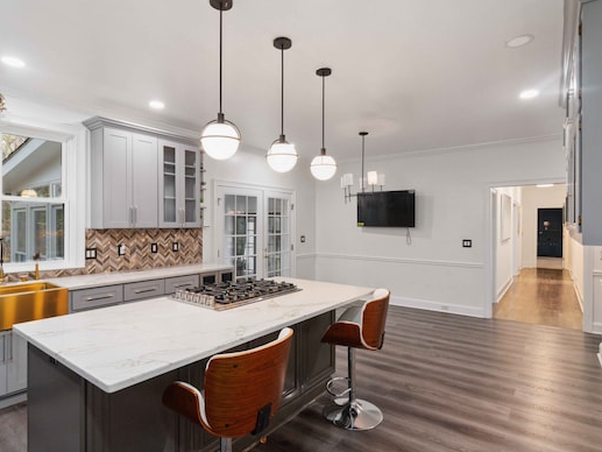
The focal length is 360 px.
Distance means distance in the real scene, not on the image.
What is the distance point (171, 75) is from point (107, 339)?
222cm

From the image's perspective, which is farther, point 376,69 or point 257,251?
point 257,251

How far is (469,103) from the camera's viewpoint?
3.75 metres

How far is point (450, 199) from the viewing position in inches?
230

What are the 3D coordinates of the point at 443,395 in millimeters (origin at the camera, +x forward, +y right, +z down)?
(3068, 1188, 1426)

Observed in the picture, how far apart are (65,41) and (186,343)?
222cm

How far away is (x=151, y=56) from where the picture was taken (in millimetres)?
2650

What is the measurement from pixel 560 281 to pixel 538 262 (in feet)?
13.2

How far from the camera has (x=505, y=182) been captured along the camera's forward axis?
17.6ft

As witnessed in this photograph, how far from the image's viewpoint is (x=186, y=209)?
14.8 ft

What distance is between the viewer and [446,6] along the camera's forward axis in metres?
2.13

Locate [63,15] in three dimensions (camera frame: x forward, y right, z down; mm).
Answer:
(2112, -1416, -1250)

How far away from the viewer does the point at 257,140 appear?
5221 mm

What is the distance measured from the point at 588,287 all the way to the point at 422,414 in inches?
142

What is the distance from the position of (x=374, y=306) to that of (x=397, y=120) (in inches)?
106

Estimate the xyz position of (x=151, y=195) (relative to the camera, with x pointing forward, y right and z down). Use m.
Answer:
(4.02, -1.69, -0.35)

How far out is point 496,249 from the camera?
22.1ft

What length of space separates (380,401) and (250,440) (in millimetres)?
1172

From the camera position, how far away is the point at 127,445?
162cm

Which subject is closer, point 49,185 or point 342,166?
point 49,185

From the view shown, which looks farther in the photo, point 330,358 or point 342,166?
point 342,166

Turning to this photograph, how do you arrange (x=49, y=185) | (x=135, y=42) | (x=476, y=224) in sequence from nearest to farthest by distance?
1. (x=135, y=42)
2. (x=49, y=185)
3. (x=476, y=224)

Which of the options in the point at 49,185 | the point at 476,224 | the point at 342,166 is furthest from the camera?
the point at 342,166
